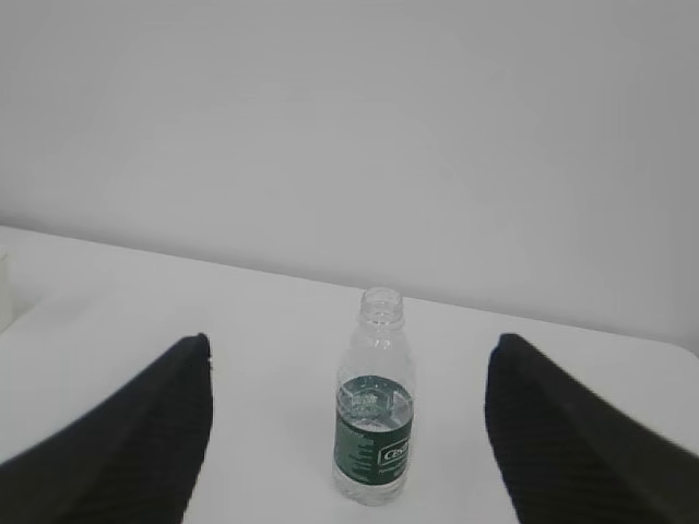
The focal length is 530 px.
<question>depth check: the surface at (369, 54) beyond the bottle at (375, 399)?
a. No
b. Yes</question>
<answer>b.</answer>
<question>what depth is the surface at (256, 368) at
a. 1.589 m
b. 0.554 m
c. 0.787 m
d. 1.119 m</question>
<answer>b.</answer>
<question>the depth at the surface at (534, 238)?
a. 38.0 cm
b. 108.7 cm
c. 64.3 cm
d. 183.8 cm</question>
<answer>c.</answer>
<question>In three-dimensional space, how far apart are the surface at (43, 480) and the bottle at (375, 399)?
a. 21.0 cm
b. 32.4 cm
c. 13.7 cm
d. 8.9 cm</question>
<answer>b.</answer>
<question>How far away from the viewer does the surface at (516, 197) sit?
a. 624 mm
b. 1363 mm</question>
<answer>a.</answer>
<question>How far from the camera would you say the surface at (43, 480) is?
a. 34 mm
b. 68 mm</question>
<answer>b.</answer>
